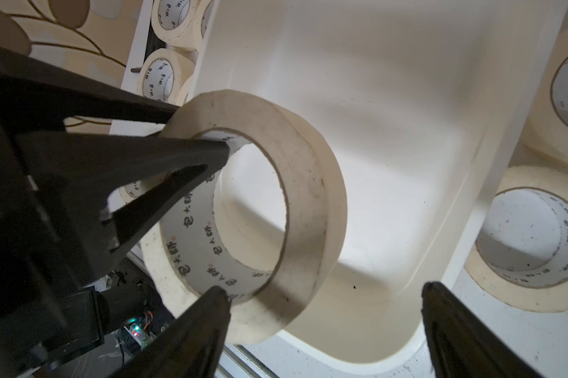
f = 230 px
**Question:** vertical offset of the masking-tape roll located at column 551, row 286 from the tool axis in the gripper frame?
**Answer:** Down: 0.081 m.

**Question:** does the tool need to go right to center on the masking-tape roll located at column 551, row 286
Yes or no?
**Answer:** Yes.

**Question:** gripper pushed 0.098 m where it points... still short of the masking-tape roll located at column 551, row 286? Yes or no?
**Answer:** No.

